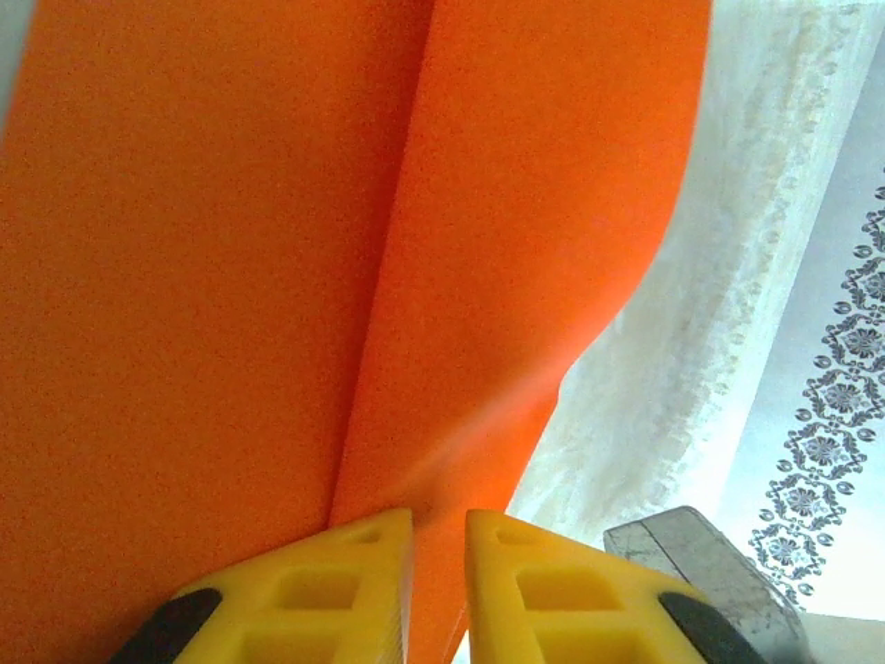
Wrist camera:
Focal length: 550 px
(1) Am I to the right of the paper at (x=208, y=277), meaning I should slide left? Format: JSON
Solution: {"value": true}
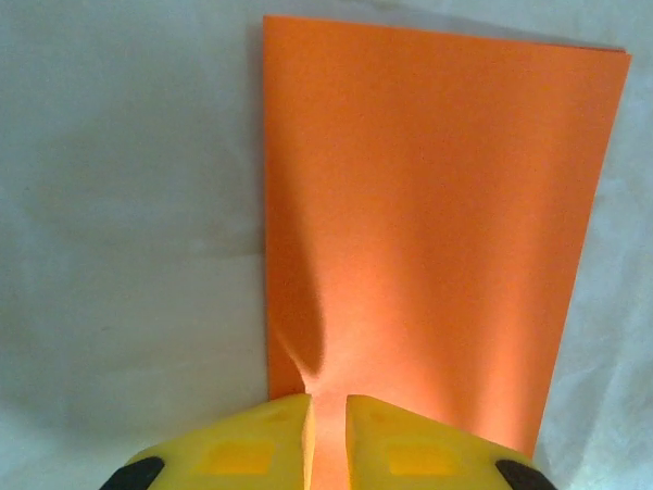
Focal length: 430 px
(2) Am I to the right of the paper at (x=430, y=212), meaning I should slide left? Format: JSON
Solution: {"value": false}
